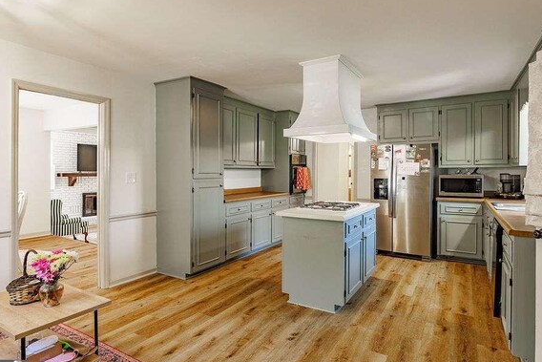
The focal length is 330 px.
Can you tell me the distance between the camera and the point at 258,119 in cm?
550

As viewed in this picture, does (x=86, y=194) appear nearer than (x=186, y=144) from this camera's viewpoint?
No

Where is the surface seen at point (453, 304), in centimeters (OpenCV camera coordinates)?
(176, 119, 317)

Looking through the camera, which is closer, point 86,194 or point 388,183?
point 388,183

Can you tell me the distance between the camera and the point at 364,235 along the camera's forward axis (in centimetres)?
350

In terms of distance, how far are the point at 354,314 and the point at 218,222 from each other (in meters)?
2.11

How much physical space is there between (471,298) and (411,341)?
4.08 feet

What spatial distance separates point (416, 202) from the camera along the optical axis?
184 inches

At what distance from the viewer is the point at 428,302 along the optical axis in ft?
10.6

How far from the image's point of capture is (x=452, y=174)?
493 cm

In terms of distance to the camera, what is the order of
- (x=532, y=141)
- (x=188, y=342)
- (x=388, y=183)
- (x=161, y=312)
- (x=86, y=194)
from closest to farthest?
(x=532, y=141) → (x=188, y=342) → (x=161, y=312) → (x=388, y=183) → (x=86, y=194)

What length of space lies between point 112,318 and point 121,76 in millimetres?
2554

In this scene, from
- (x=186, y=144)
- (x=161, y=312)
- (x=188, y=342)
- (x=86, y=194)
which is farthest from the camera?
(x=86, y=194)

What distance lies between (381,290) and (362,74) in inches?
94.4

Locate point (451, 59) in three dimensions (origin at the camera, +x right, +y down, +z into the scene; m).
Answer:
(1.79, -1.20, 3.21)

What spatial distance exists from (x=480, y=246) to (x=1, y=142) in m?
5.48

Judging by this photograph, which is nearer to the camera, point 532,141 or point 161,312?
point 532,141

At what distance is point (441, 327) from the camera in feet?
8.93

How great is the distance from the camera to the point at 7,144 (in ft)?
9.26

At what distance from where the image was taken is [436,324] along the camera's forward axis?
277 cm

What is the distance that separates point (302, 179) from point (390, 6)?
161 inches

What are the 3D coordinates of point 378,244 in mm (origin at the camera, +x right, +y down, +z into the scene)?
(1633, 971, 4982)

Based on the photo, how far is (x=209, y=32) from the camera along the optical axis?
264 centimetres
